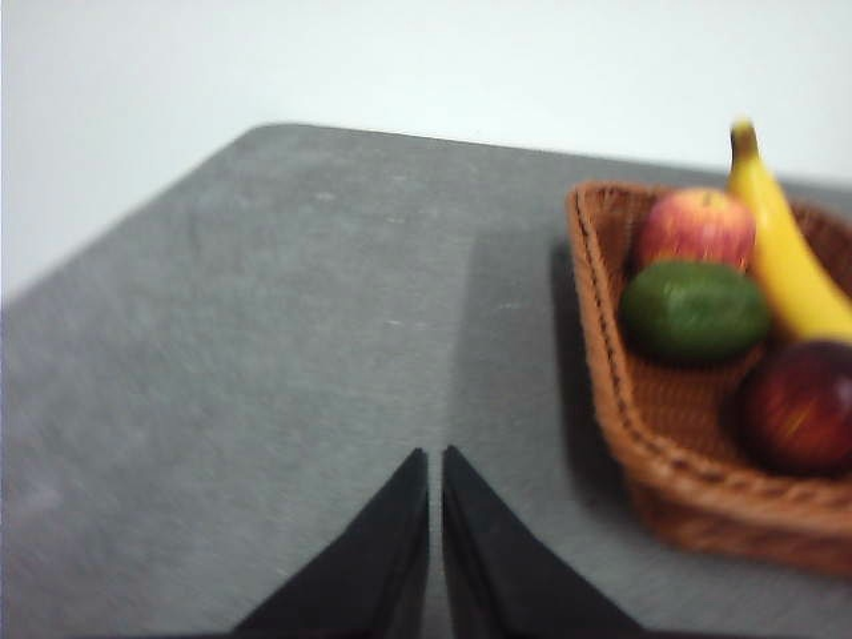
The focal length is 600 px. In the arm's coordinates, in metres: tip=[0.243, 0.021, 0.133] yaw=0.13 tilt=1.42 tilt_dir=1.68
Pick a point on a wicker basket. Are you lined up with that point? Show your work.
Wicker basket: pixel (606, 386)
Where the gripper would land, going straight down: below the image
Offset right in the image ≈ 0.072 m
Offset up in the image ≈ 0.105 m
Image right, in the arm's axes = (cos(yaw), sin(yaw)) = (cos(0.13), sin(0.13)) = (0.992, 0.130)
Image up, in the arm's axes = (-sin(yaw), cos(yaw)) = (-0.130, 0.992)
Move = offset right * image right + offset up * image up = 0.072 * (0.992, 0.130) + 0.105 * (-0.130, 0.992) = (0.058, 0.114) m
Target = tip + move = (0.243, 0.021) + (0.058, 0.114) = (0.301, 0.135) m
Length of the move = sqrt(0.058^2 + 0.114^2) = 0.128 m
Lined up (within 0.02 m)? 0.128 >= 0.02, so no
